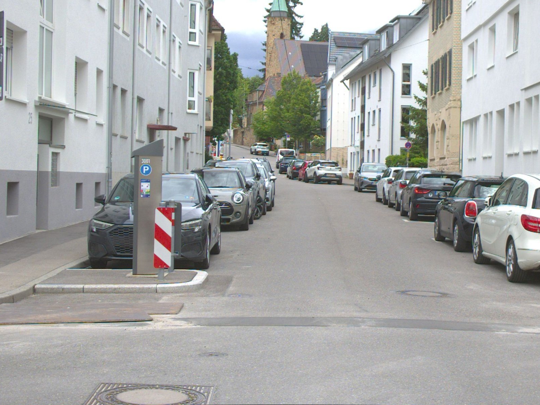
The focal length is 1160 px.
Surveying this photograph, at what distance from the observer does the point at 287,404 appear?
729 centimetres

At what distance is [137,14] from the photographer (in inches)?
1301

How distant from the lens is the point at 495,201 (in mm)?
18244

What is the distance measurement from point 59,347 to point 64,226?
552 inches

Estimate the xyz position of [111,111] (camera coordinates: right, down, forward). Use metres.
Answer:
(-3.88, -2.21, 28.31)

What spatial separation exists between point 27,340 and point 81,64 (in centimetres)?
1503

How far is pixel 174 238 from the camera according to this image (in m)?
14.4

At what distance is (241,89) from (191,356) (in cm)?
6750

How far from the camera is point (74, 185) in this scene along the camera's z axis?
23891mm

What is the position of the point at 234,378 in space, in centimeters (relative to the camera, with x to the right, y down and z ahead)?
(-25, 123, 814)

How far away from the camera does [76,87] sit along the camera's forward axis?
942 inches

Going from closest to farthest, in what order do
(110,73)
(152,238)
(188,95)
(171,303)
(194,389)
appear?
(194,389), (171,303), (152,238), (110,73), (188,95)

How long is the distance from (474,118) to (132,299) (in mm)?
33878

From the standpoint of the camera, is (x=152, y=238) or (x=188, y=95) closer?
(x=152, y=238)

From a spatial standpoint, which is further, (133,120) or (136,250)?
(133,120)

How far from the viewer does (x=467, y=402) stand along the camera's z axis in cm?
769

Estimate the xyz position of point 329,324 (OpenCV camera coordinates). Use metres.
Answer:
(0.58, 1.18, 11.23)

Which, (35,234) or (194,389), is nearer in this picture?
(194,389)

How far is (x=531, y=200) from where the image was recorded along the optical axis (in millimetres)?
16234

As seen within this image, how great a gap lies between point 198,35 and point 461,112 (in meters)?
12.4

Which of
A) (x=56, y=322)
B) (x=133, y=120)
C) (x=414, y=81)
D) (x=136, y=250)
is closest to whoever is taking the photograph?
(x=56, y=322)

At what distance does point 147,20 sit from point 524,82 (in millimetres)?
11542

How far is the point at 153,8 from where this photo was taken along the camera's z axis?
118 ft
